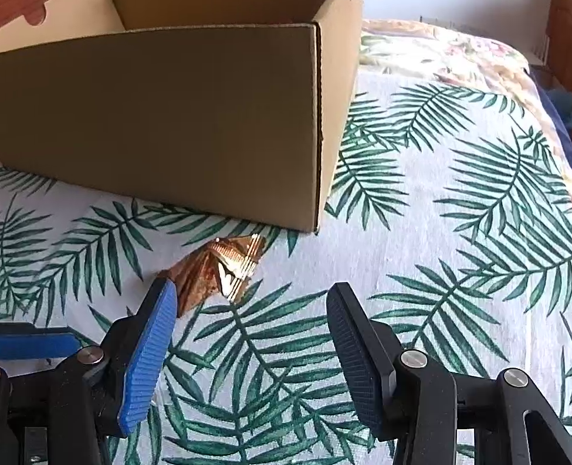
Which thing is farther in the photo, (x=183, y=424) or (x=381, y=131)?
(x=381, y=131)

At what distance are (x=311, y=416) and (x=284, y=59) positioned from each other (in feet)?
0.488

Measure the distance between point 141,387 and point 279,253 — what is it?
134 millimetres

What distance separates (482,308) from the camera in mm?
172

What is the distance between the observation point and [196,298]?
0.180m

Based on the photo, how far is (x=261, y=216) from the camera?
0.684ft

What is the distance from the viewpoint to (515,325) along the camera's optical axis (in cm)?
16.3

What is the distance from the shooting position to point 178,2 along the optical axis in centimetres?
32.4

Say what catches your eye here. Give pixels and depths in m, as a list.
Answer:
- box (167, 122): 0.167 m

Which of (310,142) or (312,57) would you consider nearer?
(312,57)

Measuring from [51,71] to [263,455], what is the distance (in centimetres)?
22.0

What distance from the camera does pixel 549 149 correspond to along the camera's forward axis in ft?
0.818

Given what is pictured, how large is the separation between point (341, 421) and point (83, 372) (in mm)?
116

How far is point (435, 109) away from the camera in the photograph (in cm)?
28.7

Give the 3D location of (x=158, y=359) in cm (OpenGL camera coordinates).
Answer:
(-3.4, -3.5, -9.0)

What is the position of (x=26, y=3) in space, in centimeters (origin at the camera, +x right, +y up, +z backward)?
(-76.3, 66.6, -70.0)

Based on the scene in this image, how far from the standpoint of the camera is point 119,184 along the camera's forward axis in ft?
0.735

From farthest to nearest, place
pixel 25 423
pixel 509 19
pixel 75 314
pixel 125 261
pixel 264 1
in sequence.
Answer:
1. pixel 509 19
2. pixel 264 1
3. pixel 125 261
4. pixel 75 314
5. pixel 25 423
